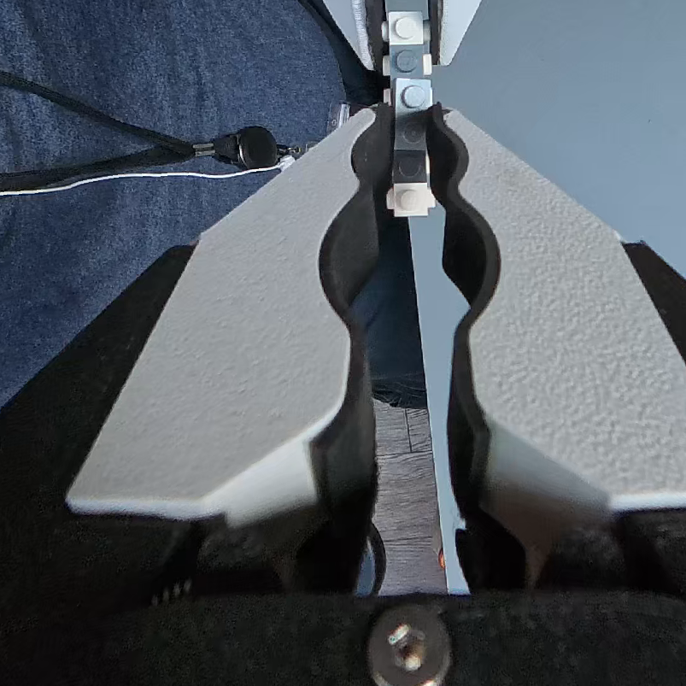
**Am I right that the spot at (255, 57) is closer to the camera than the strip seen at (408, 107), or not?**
No.

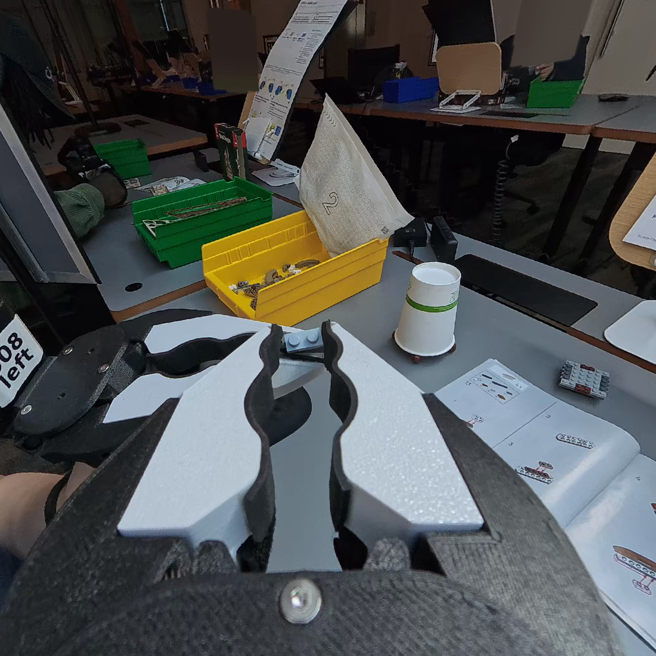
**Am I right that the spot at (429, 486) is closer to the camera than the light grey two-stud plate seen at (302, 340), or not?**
Yes.

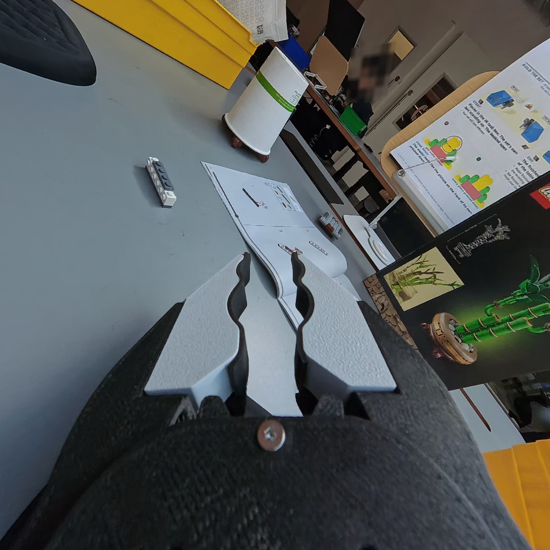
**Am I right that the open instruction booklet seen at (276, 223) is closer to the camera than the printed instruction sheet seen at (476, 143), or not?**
Yes.

